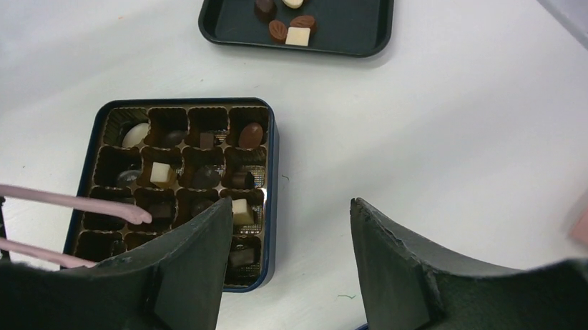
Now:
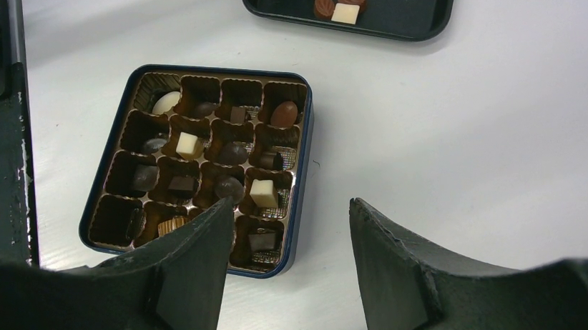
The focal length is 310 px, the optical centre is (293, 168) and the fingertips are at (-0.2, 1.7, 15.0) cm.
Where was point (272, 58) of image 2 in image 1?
[233, 83]
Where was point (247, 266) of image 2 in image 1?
[230, 282]
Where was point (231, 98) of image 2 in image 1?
[198, 125]
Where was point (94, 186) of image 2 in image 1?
[71, 224]
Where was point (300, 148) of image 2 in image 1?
[268, 166]
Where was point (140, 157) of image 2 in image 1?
[115, 190]
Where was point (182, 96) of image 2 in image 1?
[151, 127]
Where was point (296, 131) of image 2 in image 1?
[263, 150]
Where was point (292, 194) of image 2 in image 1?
[265, 208]
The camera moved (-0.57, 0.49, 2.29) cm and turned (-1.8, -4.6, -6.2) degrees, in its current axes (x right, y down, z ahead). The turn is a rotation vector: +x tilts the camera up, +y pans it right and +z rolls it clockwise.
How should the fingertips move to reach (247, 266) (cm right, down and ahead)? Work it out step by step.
Same point in image 1: (230, 282)
Lens distortion: small
Without the rotation = (230, 282) rotated by (1.8, 4.6, 6.2) degrees = (245, 264)
Parallax in x = 245 - 247 = -2 px, too small to triangulate
Estimated depth ≈ 27.8 cm
Right of the camera = (x - centre x) · depth / focal length = (247 - 293) · 27.8 / 310 = -4.1 cm
Down from the camera = (y - centre y) · depth / focal length = (266 - 168) · 27.8 / 310 = 8.8 cm
Offset = (right, down, depth) - fingertips = (-4.1, 8.8, 27.8) - (-0.2, 1.7, 15.0) = (-3.9, 7.1, 12.8) cm
Is that point where the fingertips would close? no
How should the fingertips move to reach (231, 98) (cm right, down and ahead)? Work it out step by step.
Same point in image 1: (198, 125)
Lens distortion: small
Without the rotation = (198, 125) rotated by (1.8, 4.6, 6.2) degrees = (230, 107)
Parallax in y = 107 - 98 = 9 px, too small to triangulate
Estimated depth ≈ 31.5 cm
Right of the camera = (x - centre x) · depth / focal length = (231 - 293) · 31.5 / 310 = -6.3 cm
Down from the camera = (y - centre y) · depth / focal length = (98 - 168) · 31.5 / 310 = -7.1 cm
Offset = (right, down, depth) - fingertips = (-6.3, -7.1, 31.5) - (-0.2, 1.7, 15.0) = (-6.1, -8.8, 16.5) cm
Is that point where the fingertips would close? no
